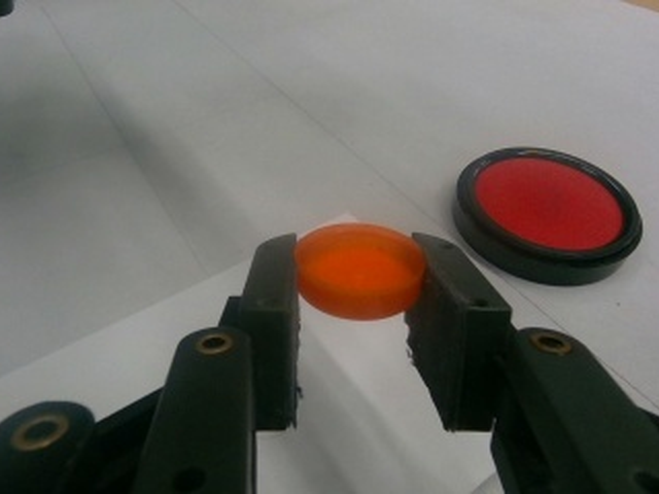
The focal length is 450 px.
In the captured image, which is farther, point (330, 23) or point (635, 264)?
point (330, 23)

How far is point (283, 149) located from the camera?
0.219 m

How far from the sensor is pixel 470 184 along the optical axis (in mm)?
184

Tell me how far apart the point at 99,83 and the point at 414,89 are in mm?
185

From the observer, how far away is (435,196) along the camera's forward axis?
7.77 inches

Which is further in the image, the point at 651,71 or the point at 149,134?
the point at 651,71

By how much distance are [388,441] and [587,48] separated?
29.8 centimetres

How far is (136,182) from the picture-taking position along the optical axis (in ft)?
0.659

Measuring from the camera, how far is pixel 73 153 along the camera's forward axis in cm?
21.4

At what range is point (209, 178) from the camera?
203mm

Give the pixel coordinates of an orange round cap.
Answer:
(359,270)

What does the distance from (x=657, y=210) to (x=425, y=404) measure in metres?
0.140

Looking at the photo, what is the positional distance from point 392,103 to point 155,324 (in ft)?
0.566

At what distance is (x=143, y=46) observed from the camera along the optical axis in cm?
29.1

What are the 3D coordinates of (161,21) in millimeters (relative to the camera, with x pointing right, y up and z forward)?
(-121, 163, 318)

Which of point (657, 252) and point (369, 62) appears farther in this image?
point (369, 62)

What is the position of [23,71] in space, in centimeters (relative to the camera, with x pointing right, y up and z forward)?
(-18.7, 10.8, 26.6)

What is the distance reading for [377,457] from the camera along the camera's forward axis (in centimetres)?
12.3
